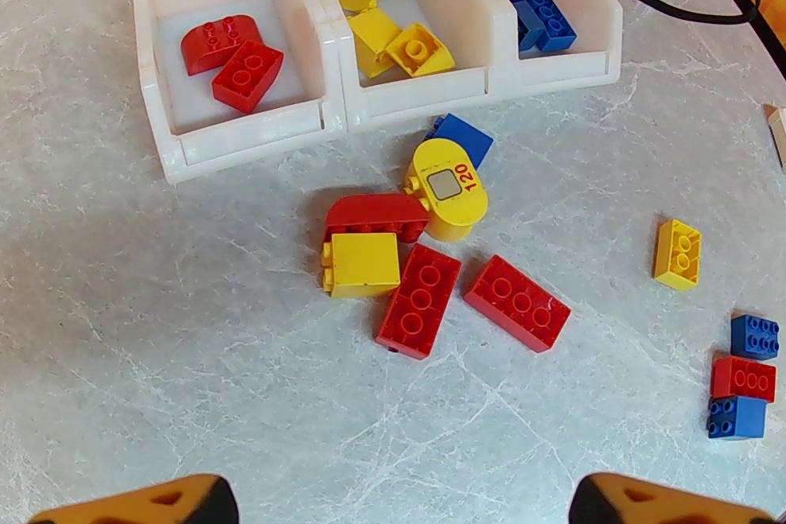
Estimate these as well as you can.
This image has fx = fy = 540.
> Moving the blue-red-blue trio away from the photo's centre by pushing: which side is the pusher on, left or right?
Left.
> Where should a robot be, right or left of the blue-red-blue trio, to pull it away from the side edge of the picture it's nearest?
Left.
